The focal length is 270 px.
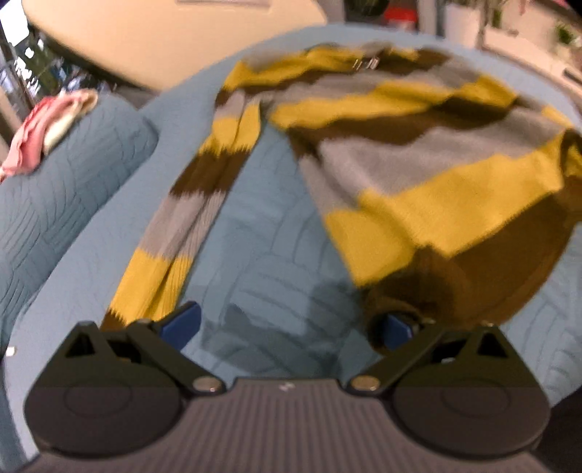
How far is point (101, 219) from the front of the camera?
12.88 inches

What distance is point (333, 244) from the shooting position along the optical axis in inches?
8.59

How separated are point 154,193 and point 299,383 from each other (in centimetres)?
32.9

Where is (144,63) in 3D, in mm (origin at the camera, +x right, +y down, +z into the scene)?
(-418, -533, 578)

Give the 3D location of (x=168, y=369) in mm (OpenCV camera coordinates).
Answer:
(-33, 35, 65)

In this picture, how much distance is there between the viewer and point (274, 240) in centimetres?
23.3

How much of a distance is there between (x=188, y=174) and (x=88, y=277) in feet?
0.580

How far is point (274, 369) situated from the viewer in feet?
0.559

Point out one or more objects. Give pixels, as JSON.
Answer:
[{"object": "striped sweater", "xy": [418, 174]}]

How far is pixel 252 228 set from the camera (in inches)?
9.64

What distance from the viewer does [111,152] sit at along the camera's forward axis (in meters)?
0.343

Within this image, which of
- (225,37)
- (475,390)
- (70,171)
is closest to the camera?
(475,390)

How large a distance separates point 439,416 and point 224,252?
0.213m

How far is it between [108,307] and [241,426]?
0.244 m

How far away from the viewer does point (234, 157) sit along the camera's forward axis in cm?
29.6

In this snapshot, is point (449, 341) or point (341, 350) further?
point (341, 350)

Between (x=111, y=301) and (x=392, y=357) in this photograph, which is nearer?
(x=392, y=357)

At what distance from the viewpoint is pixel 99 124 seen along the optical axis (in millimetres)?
328
